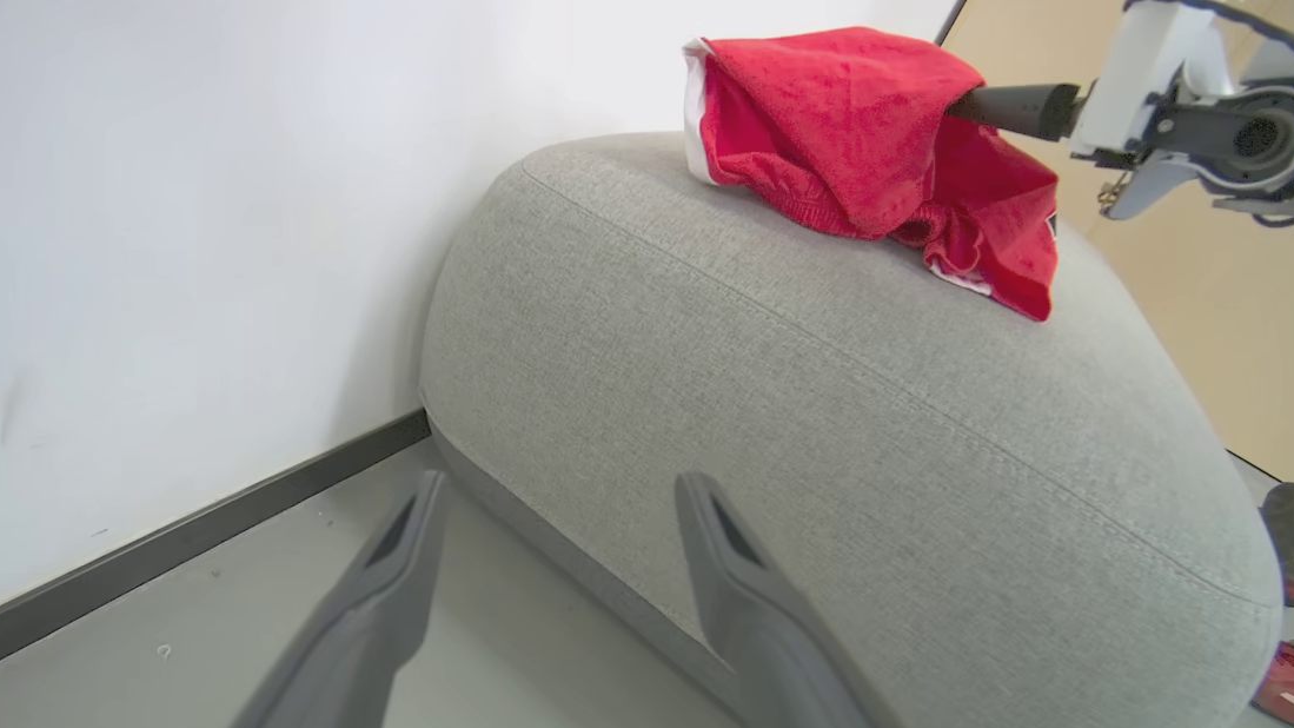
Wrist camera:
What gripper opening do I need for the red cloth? The red cloth: about 0.115 m.
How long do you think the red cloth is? I make the red cloth about 0.222 m.
